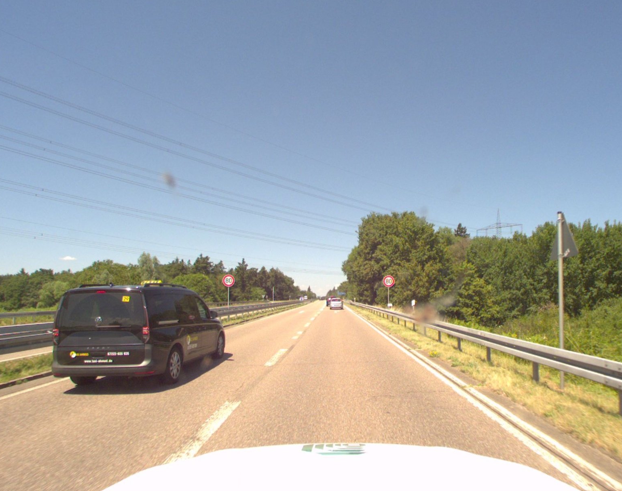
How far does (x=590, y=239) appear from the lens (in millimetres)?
52371

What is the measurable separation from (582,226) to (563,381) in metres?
64.9

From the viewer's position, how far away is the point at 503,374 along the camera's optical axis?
6.75m

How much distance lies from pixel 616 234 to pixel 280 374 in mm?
59144

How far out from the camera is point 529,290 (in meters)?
53.6

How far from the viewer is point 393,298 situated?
136ft

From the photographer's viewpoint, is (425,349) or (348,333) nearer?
(425,349)

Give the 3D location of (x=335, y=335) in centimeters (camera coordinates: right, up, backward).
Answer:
(100, -360, -1554)

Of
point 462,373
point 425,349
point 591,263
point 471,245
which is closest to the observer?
point 462,373

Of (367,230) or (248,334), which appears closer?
(248,334)

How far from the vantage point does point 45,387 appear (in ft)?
15.3

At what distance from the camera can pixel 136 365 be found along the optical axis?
5575mm

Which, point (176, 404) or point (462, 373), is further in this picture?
point (462, 373)

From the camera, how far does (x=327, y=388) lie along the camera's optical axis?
21.0 ft

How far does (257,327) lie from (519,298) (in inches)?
1811

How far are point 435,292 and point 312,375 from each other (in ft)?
96.9

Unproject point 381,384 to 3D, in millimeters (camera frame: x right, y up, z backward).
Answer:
(1239, -2381, -6540)

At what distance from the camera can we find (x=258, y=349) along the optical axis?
11.6 meters

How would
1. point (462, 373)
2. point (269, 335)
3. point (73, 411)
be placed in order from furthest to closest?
point (269, 335)
point (462, 373)
point (73, 411)

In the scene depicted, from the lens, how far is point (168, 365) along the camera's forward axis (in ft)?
22.4

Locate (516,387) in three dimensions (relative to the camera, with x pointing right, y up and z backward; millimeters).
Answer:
(3253, -2208, -5832)

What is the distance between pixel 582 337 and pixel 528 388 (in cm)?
469

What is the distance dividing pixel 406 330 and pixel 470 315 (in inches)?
1199
